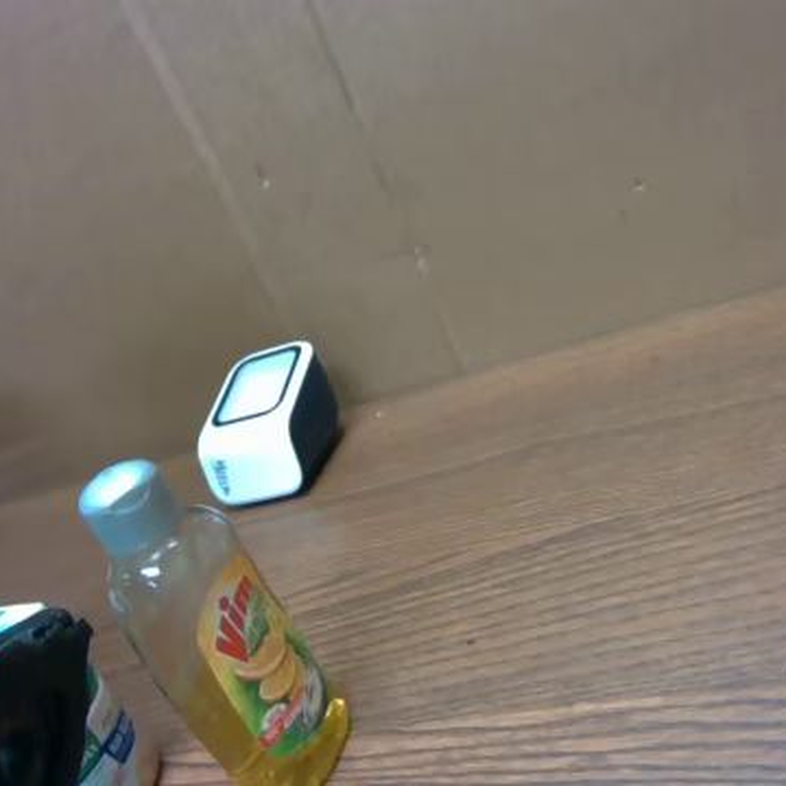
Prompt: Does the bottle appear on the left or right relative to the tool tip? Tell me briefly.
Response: Left.

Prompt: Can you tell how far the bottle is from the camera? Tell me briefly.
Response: Depth: 28.0 cm.

